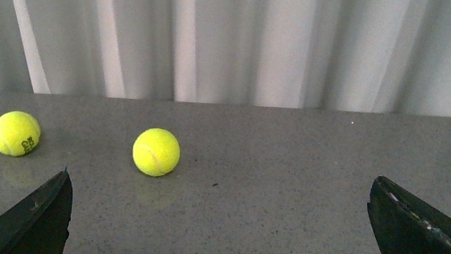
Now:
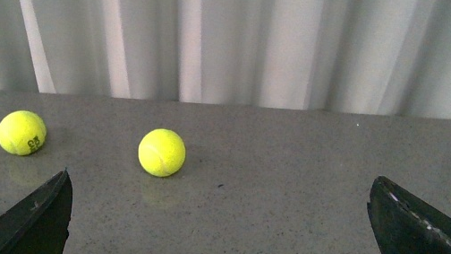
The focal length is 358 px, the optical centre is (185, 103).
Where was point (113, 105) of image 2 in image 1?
[108, 105]
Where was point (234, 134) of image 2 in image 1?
[229, 133]
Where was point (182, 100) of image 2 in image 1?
[176, 99]
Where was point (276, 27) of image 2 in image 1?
[271, 26]
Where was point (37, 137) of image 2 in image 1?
[31, 138]
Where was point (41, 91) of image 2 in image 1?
[36, 91]
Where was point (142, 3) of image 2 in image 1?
[136, 2]
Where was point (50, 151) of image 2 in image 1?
[44, 151]
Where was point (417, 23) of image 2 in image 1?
[410, 21]
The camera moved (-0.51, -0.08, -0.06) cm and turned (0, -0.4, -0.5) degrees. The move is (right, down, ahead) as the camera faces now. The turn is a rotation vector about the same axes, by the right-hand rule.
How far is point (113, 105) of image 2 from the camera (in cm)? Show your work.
In image 1: (108, 105)
Lens distortion: small
With the camera's turn undone = (108, 105) rotated by (0, 0.4, 0.5) degrees = (111, 104)
Shift in x = 111 - 113 = -2 px, too small to triangulate
Depth ≈ 70.8 cm
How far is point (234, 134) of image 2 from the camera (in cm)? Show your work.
In image 1: (229, 133)
Lens distortion: small
With the camera's turn undone = (229, 133) rotated by (0, 0.4, 0.5) degrees = (231, 133)
Shift in x = 231 - 234 = -3 px, too small to triangulate
Depth ≈ 62.3 cm
